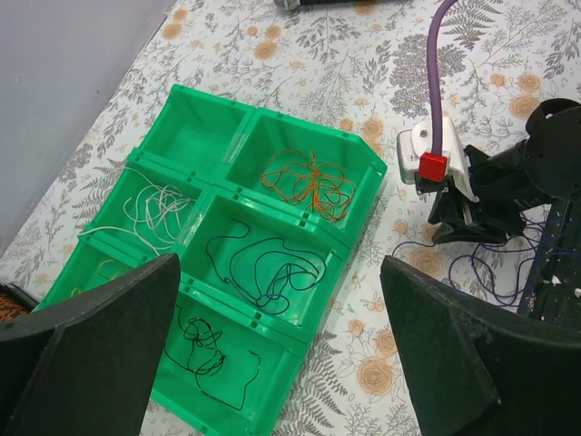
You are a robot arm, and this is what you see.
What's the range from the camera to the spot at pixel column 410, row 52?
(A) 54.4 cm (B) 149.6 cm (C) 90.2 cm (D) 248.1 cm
A
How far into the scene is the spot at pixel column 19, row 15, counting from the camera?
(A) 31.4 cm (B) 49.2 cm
B
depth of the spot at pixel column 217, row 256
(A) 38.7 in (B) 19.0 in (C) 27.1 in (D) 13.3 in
B
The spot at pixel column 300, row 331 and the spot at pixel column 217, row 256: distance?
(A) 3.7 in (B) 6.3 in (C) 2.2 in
B
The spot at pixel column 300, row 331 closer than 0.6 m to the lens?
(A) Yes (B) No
A
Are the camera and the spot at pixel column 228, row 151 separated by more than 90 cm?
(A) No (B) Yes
A
